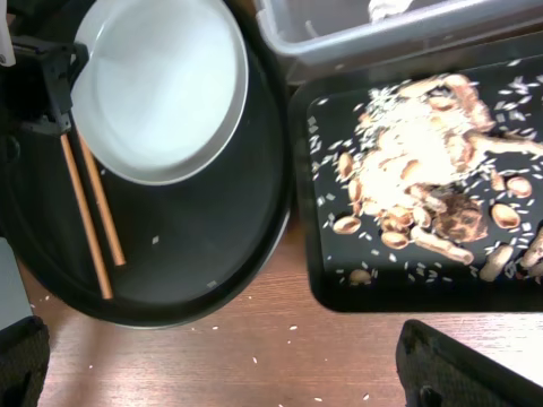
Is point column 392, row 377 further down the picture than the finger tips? yes
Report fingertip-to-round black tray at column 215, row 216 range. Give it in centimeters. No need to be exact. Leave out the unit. 27
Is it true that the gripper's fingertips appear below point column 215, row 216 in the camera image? yes
